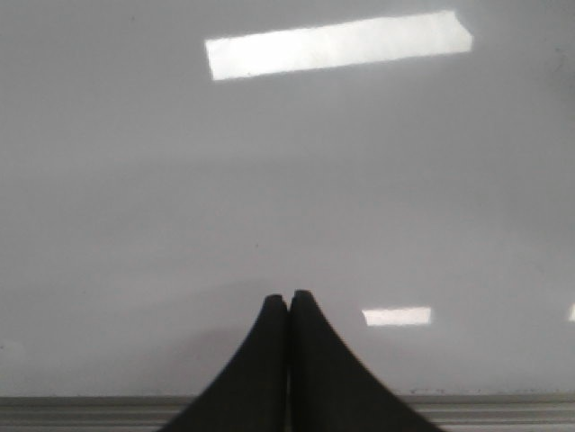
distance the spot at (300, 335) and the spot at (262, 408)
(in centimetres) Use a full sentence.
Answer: The direct distance between the spot at (300, 335) and the spot at (262, 408) works out to 2.6 cm.
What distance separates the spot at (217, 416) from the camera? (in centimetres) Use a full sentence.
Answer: The distance from the camera to the spot at (217, 416) is 6.5 cm.
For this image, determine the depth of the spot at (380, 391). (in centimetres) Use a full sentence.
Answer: The camera sees the spot at (380, 391) at a depth of 7.1 cm.
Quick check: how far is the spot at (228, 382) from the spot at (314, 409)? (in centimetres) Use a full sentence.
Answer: Measured point to point, the spot at (228, 382) and the spot at (314, 409) are 1.6 cm apart.
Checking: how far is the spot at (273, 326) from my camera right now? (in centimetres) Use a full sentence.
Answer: The scene depth at the spot at (273, 326) is 9.4 cm.
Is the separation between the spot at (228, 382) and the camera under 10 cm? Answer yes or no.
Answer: yes
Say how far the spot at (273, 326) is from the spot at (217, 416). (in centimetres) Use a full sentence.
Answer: A string stretched from the spot at (273, 326) to the spot at (217, 416) would measure 3.1 cm.
